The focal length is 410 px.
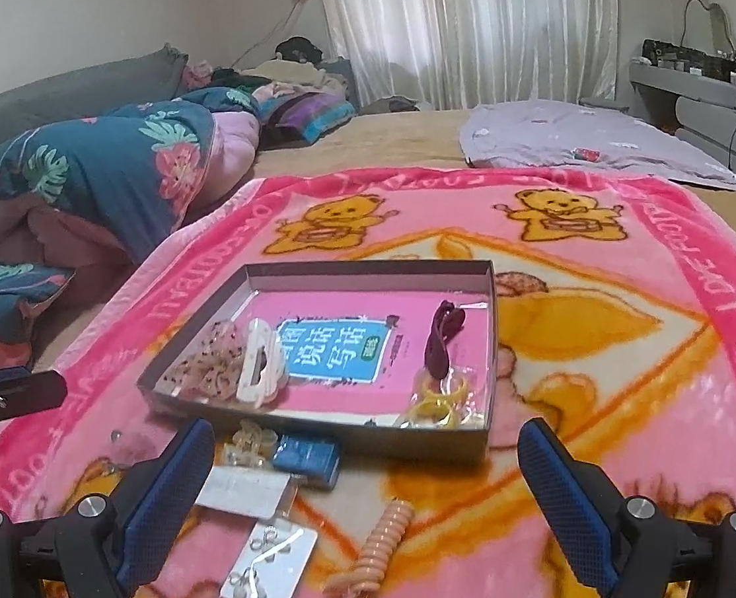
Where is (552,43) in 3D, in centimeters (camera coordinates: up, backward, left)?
(173.1, -212.4, -123.9)

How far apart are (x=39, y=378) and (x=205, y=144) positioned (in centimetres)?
68.9

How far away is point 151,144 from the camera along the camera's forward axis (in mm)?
615

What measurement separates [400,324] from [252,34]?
292.0 cm

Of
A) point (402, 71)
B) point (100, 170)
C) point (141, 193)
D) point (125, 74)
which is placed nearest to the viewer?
point (100, 170)

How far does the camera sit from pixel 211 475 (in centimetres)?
25.4

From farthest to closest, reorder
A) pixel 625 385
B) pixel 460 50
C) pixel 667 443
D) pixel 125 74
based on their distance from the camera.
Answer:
pixel 460 50
pixel 125 74
pixel 625 385
pixel 667 443

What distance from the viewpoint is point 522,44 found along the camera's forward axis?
7.139 ft

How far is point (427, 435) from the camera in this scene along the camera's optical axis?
9.69 inches

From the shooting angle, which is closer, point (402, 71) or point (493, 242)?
point (493, 242)

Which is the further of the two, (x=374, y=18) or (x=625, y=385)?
(x=374, y=18)

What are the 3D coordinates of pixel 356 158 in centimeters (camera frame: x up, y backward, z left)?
(37.6, -104.5, 3.1)

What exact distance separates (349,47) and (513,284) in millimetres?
2644

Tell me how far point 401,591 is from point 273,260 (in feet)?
1.566

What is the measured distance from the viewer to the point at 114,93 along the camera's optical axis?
1.418m

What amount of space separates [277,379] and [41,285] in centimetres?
48.1

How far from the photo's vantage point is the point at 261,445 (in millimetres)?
271

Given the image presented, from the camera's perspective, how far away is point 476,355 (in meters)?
0.347

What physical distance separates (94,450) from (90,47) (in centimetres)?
211.8

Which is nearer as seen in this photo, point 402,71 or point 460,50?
point 460,50

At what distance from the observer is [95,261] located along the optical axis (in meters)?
0.609

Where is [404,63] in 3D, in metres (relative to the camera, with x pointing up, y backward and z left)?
(1.620, -2.440, -0.252)

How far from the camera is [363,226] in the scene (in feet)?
2.078
